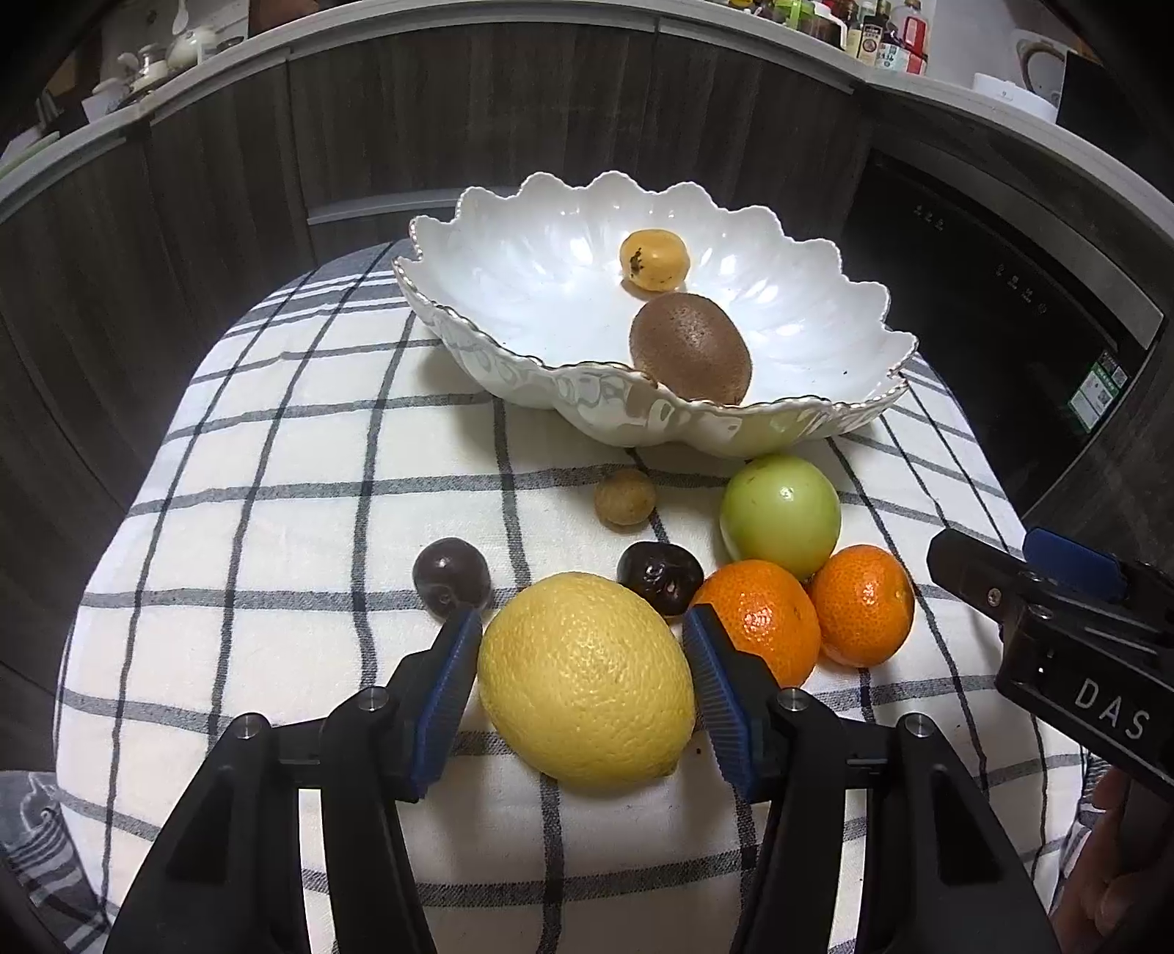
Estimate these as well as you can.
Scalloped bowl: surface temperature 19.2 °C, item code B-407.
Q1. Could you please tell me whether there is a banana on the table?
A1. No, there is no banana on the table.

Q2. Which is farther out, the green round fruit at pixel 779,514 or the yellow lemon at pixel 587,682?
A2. the green round fruit

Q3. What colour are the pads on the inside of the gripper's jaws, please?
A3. Blue

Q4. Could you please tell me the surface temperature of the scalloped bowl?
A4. The surface temperature of the scalloped bowl is 19.2 °C.

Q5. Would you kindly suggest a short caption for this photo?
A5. Gripper reaching for fruit on a checked tablecloth

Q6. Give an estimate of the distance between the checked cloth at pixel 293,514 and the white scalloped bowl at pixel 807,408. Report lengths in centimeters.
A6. 20.4cm

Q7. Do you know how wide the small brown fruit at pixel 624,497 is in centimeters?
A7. 2.5cm

